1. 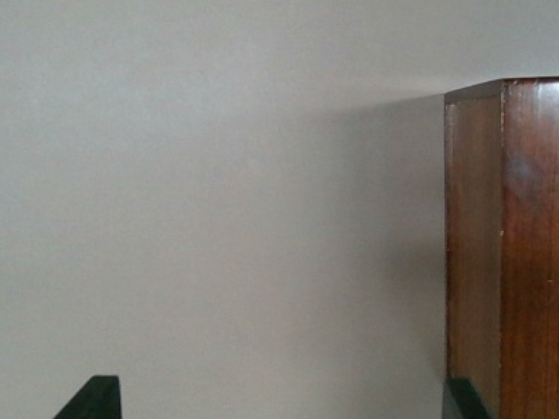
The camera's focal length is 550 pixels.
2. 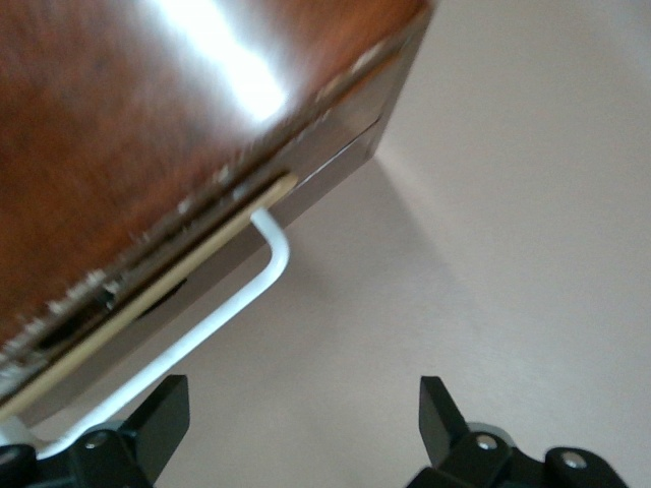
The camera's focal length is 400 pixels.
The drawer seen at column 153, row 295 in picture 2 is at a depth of 18.0 cm.
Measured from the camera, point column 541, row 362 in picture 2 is 33.3 cm away.
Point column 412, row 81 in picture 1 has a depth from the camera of 59.2 cm.
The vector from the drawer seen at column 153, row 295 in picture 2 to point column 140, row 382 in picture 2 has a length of 4.2 cm.
